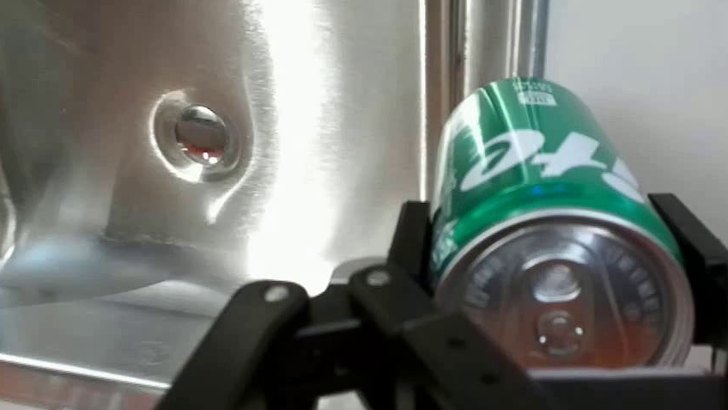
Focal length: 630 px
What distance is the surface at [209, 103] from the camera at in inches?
Approx. 17.1 inches
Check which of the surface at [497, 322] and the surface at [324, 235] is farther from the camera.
The surface at [324, 235]
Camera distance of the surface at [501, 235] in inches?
Approx. 4.9 inches
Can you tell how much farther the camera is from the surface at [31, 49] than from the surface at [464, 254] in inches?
Approx. 12.7 inches
